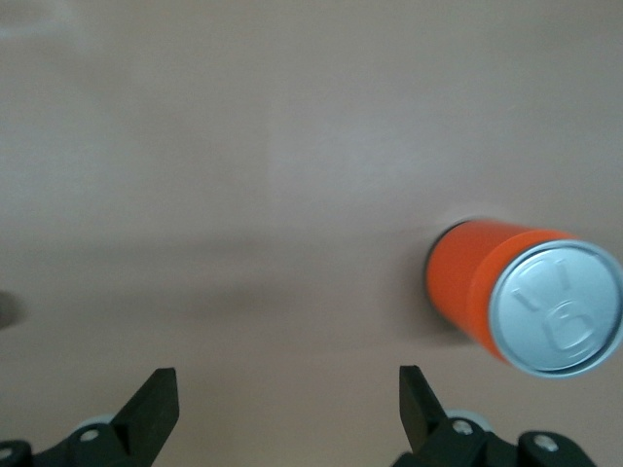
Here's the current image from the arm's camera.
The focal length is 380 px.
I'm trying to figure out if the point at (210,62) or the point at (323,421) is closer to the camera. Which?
The point at (210,62).
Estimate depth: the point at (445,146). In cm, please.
Roughly 59.5 centimetres.
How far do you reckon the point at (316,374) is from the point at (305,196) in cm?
Roughly 30.4 centimetres.
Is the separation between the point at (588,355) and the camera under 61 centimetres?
Yes.
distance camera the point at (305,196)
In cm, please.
Roughly 60.1 centimetres.
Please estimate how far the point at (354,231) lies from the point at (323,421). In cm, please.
Roughly 34.0 centimetres.
